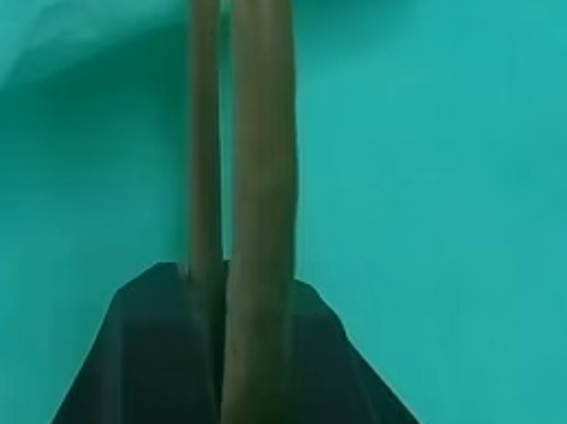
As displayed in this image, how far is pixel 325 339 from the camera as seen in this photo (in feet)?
0.242

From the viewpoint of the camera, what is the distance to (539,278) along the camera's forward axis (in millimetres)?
165

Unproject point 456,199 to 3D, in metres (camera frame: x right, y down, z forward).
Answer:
(0.031, -0.002, 0.168)

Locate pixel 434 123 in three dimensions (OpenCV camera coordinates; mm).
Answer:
(28, -17, 171)

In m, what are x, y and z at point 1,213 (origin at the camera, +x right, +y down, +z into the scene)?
(-0.050, 0.000, 0.149)

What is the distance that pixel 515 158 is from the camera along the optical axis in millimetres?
171

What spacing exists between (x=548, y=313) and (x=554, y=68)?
4.8cm

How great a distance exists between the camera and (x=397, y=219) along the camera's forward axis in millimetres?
165

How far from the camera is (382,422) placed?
0.069m

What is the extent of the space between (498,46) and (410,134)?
0.025 m

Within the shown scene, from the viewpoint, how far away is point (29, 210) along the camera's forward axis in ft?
0.492

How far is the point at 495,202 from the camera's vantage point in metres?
0.169

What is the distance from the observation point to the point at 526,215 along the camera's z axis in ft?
0.553

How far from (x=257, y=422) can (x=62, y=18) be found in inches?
3.58

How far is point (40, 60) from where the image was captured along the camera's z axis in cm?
14.0
